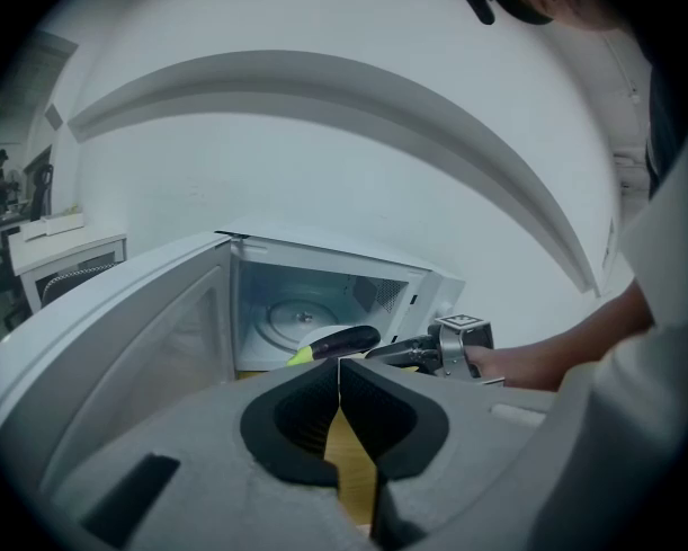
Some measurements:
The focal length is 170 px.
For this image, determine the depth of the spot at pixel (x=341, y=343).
About 24.8 cm.
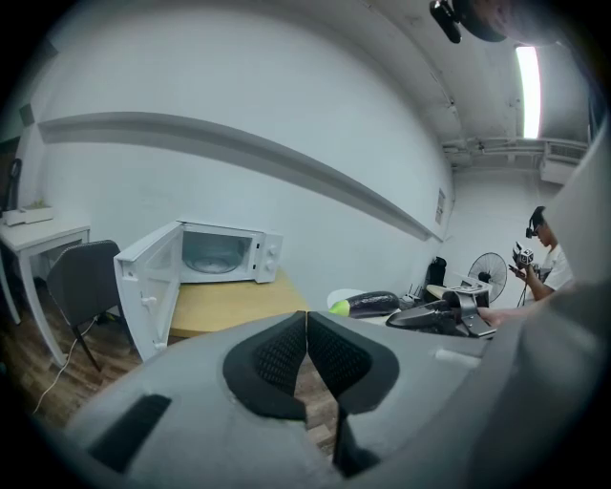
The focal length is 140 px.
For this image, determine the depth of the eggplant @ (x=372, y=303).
About 21.9 cm.
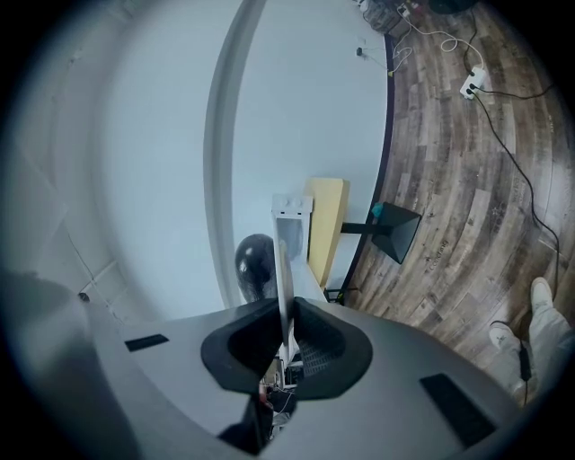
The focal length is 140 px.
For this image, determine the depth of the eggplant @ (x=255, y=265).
About 11.1 cm.
